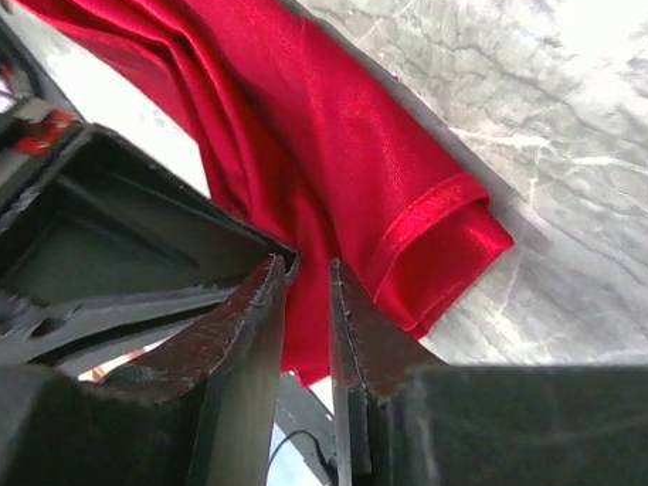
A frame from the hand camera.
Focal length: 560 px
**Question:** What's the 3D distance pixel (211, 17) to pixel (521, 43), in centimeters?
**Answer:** Roughly 11.3 cm in a straight line.

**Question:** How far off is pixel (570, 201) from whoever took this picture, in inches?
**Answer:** Maybe 5.2 in.

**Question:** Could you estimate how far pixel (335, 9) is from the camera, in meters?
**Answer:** Roughly 0.156 m.

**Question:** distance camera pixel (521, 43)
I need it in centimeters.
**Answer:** Looks like 11.8 cm.

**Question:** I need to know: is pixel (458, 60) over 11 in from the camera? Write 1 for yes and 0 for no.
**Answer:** 0

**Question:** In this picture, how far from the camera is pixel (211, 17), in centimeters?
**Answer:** 18.7 cm.

